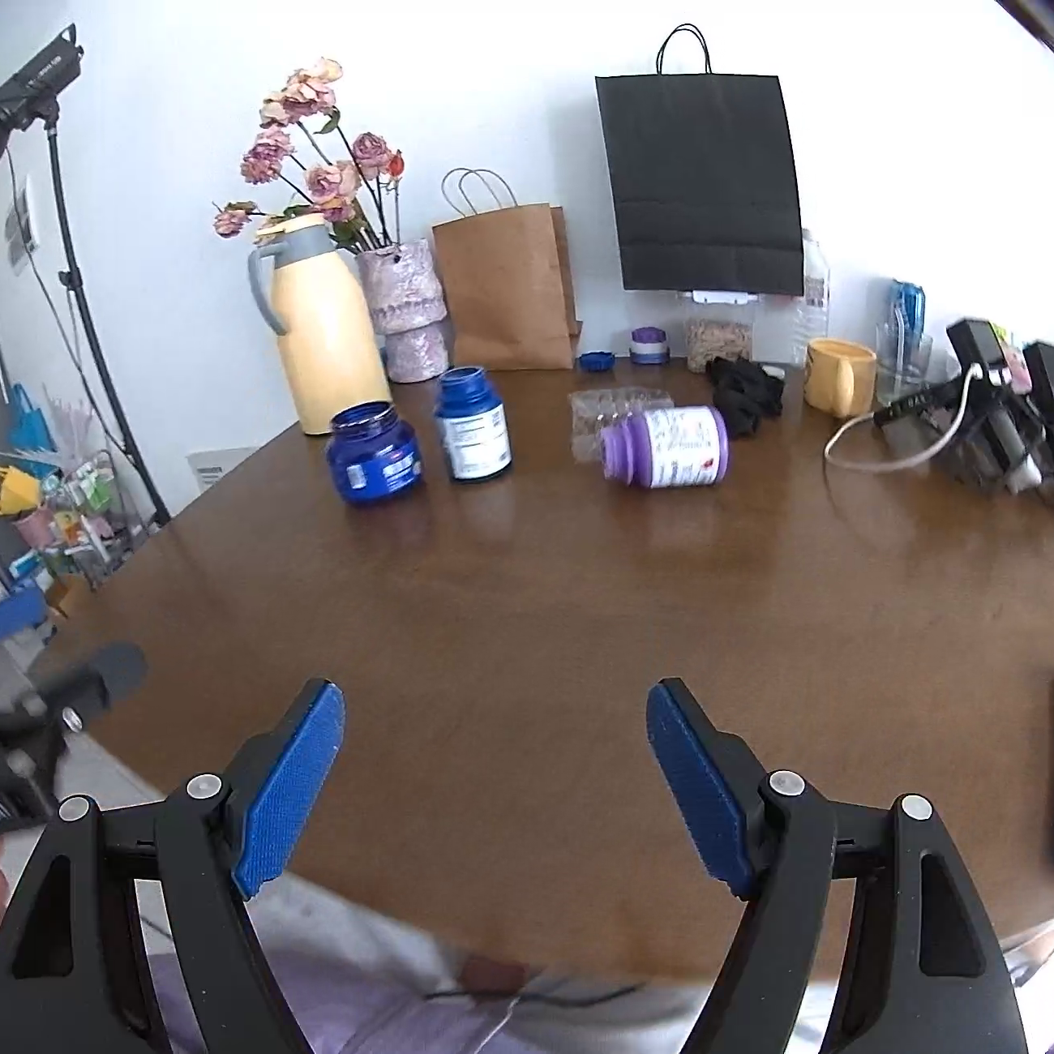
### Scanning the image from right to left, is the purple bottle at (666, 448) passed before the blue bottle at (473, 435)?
Yes

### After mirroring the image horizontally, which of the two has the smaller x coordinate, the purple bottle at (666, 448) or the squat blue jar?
The purple bottle

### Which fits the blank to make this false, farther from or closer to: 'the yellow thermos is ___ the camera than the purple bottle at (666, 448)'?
Closer to

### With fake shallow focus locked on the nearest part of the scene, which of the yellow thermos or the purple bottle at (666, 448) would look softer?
The yellow thermos

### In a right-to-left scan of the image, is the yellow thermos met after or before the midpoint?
After

